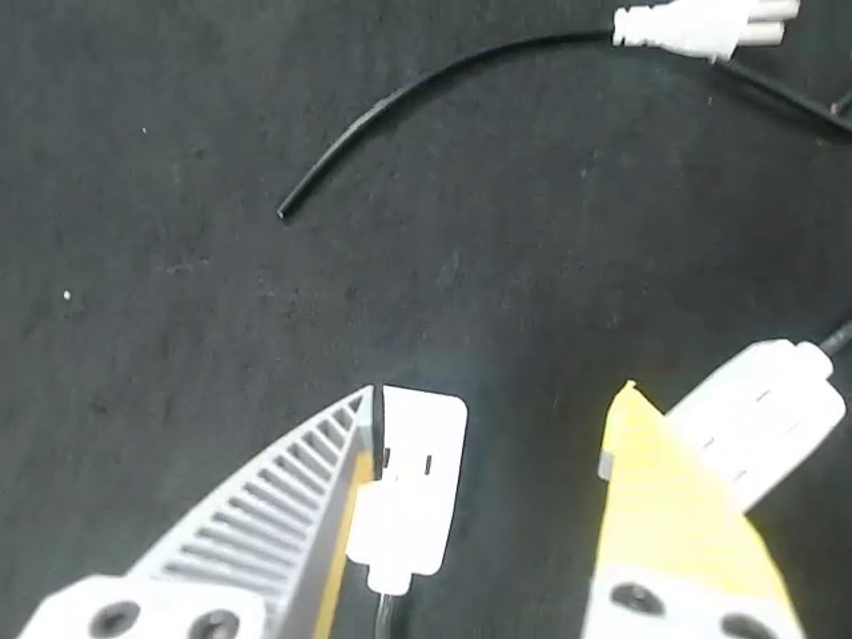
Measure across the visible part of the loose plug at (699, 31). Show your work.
Real span ≈ 5.3 cm
Edge pixels: (614, 31), (784, 31)
Span in pixels = 784 - 614 = 170 px
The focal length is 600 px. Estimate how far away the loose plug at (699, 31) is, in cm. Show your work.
Depth = focal length · real span / span in pixels = 600 · 5.3 / 170 = 18.7 cm
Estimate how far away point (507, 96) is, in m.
0.198
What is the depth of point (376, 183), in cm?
19.5
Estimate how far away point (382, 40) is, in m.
0.199
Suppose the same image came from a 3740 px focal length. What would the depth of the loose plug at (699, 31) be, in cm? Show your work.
Depth = focal length · real span / span in pixels = 3740 · 5.3 / 170 = 116.6 cm
